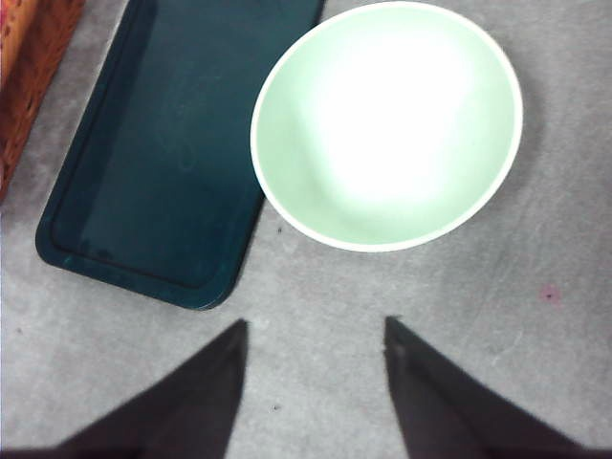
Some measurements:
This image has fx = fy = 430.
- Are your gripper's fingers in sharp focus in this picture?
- No, the dark fingers at the bottom edge look blurry.
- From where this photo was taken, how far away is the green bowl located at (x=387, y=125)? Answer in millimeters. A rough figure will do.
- Maybe 279 millimetres.
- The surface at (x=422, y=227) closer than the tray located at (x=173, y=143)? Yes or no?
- yes
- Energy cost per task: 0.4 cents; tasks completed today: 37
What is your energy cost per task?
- 0.4 cents
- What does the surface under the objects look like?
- It is a mottled grey surface with small pale and dark specks, a bit like concrete.
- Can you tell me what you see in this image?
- I see a pale green bowl and a dark rectangular tray on a speckled grey surface, with part of an orange-brown woven-looking item in the top left corner and my two dark gripper fingers at the bottom.
